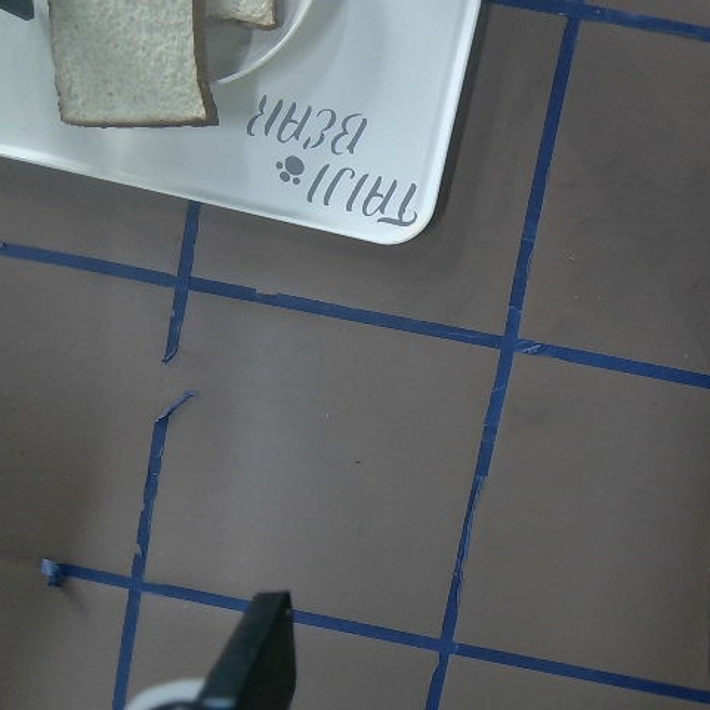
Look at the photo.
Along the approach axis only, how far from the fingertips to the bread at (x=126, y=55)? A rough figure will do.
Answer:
Approximately 31 cm.
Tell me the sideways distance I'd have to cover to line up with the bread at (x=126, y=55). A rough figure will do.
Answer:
Left 22 cm.
